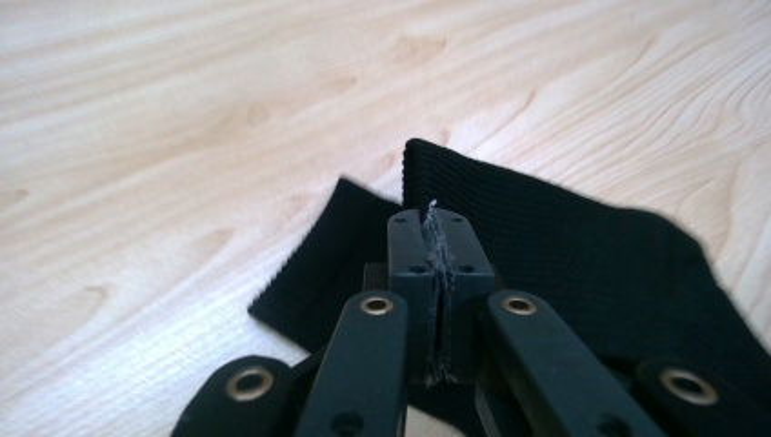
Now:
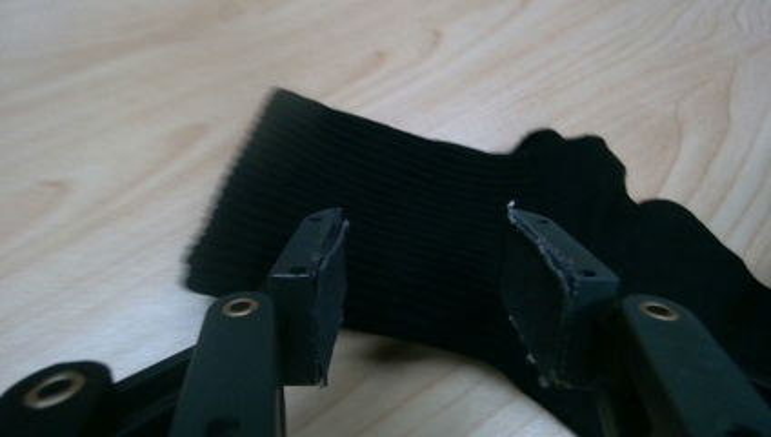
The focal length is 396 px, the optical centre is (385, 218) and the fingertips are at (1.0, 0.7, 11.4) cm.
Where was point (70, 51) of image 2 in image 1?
[116, 158]
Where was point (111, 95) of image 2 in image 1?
[150, 201]
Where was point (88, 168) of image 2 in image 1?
[127, 274]
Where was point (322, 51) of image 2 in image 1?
[338, 154]
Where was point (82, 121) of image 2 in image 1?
[124, 226]
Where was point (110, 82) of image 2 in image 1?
[149, 188]
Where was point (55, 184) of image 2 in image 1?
[99, 290]
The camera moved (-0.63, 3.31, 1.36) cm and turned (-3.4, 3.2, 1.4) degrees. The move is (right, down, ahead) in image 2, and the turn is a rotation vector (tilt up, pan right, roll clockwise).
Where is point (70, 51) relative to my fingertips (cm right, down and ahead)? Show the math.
In image 1: (116, 158)
Lens distortion: small
Corrected for the turn = (116, 158) rotated by (3.4, -3.2, -1.4) degrees = (77, 138)
Parallax in y = 138 - 51 = 87 px
Pixels from centre = 138 - 218 = -80 px
Depth = (focal length * move down - pixels from centre * move ahead) / parallax = (396 * 3.31 - (-80) * 1.36) / 87 = (1310.76 - (-108.8)) / 87 = 1419.56 / 87 = 16.3 cm
Right of the camera ~ -13.2 cm
Down from the camera ~ -6.9 cm
Offset = (right, down, depth) - fingertips = (-13.2, -6.9, 16.3) - (1.0, 0.7, 11.4) = (-14.2, -7.6, 4.9) cm
Between the fingers? no
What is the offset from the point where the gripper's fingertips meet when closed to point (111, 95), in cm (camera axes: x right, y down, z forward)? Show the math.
In image 1: (150, 201)
Lens distortion: small
Corrected for the turn = (150, 201) rotated by (3.4, -3.2, -1.4) degrees = (117, 183)
Parallax in y = 183 - 95 = 88 px
Pixels from centre = 183 - 218 = -35 px
Depth = (focal length * move down - pixels from centre * move ahead) / parallax = (396 * 3.31 - (-35) * 1.36) / 88 = (1310.76 - (-47.6)) / 88 = 1358.36 / 88 = 15.4 cm
Right of the camera ~ -10.8 cm
Down from the camera ~ -4.9 cm
Offset = (right, down, depth) - fingertips = (-10.8, -4.9, 15.4) - (1.0, 0.7, 11.4) = (-11.8, -5.6, 4.0) cm
Between the fingers? no
